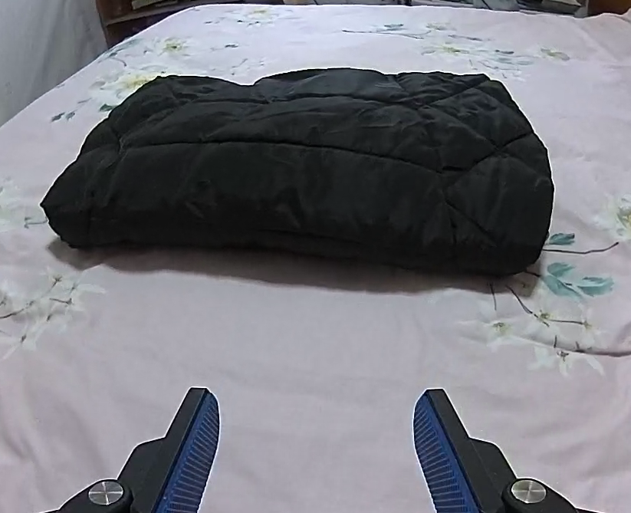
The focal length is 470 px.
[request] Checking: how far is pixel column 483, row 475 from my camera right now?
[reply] approximately 8 centimetres
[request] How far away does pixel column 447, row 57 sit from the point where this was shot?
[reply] approximately 81 centimetres
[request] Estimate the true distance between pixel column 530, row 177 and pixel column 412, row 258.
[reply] approximately 13 centimetres
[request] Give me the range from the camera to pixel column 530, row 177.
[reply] approximately 37 centimetres
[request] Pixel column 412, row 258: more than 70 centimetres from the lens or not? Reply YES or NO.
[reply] NO
